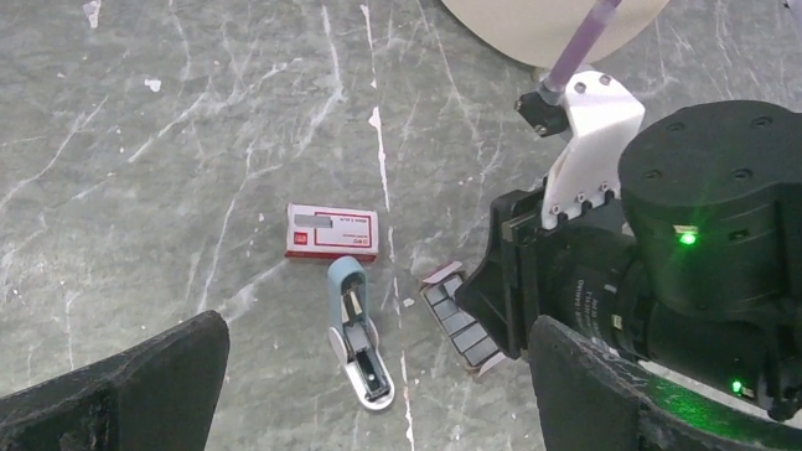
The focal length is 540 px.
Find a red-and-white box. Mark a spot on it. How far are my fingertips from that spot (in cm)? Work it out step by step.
Where the fingertips would meet: pixel (375, 325), depth ≈ 14.9 cm
Red-and-white box: pixel (331, 233), depth ≈ 39.9 cm
Ahead = object depth - fingertip depth = 39.9 - 14.9 = 25.0 cm
Right of the fingertips ≈ -4.3 cm
Down from the fingertips ≈ -3.9 cm
Distance = √(ahead² + right² + down²) = √(25.0² + (-4.3)² + (-3.9)²) = 25.7 cm
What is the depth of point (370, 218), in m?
0.41
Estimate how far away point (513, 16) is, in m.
0.48
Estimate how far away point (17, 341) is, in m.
0.33
